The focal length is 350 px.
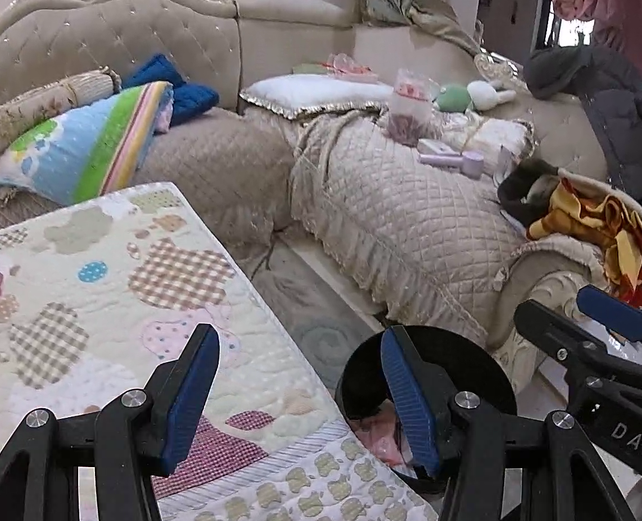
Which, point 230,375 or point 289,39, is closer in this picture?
point 230,375

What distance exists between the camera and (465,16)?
1436 millimetres

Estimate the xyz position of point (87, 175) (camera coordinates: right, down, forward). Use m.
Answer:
(-0.661, -0.240, 0.802)

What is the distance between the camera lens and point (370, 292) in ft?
3.428

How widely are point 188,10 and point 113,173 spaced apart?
3.162ft

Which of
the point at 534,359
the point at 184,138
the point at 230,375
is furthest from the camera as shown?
the point at 184,138

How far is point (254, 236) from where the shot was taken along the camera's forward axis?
1248 millimetres

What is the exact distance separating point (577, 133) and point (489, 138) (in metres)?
0.368

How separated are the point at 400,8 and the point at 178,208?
5.257 ft

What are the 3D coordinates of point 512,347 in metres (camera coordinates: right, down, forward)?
(0.438, 0.200, 0.686)

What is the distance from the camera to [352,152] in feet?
3.527

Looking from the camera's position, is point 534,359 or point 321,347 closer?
point 534,359

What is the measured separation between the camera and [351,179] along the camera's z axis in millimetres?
1039

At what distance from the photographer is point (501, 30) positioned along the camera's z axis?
2.258m

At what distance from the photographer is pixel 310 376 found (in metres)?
0.316

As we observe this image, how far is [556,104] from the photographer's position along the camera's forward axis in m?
1.006

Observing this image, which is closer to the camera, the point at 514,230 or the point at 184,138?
the point at 514,230

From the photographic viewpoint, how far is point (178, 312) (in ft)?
1.126

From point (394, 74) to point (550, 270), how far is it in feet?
4.507

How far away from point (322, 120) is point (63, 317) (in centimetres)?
114.2

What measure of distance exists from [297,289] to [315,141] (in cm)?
52.7

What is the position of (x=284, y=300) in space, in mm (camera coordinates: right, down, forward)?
(-112, 125, 1068)

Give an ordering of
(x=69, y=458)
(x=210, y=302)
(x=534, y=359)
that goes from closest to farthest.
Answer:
(x=69, y=458) → (x=210, y=302) → (x=534, y=359)
